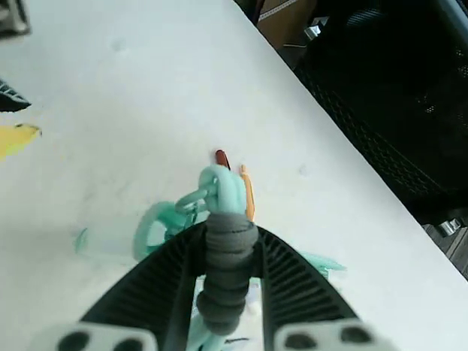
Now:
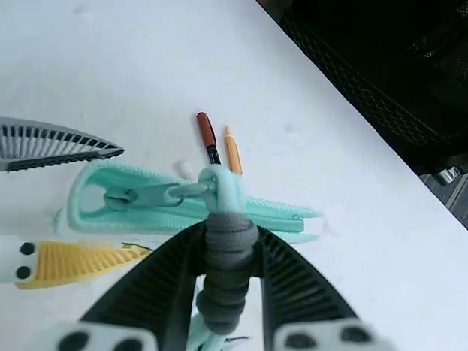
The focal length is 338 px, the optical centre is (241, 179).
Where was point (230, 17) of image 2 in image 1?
[252, 65]
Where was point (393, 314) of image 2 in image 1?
out of view
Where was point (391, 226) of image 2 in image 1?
[395, 273]
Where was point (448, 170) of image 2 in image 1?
[450, 223]
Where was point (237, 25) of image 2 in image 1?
[258, 73]
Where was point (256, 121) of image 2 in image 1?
[270, 161]
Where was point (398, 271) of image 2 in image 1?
[401, 319]
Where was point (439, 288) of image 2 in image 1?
[440, 340]
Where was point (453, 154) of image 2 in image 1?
[455, 207]
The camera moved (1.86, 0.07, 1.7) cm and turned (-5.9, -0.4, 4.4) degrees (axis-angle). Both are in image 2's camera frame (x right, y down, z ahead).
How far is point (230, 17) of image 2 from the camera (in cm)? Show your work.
In image 1: (252, 65)
Lens distortion: small
Without the rotation = (252, 65) rotated by (5.9, 0.4, -4.4) degrees = (244, 24)
Parallax in x = 244 - 230 = 14 px
Pixels from centre = 244 - 241 = 3 px
Depth = (focal length * move right - pixels from centre * move ahead) / parallax = (338 * 1.86 - 3 * 1.7) / 14 = (628.68 - 5.1) / 14 = 623.58 / 14 = 44.5 cm
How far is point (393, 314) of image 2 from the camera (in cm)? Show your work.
In image 1: out of view, so can't triangulate
Depth ~ 39.7 cm
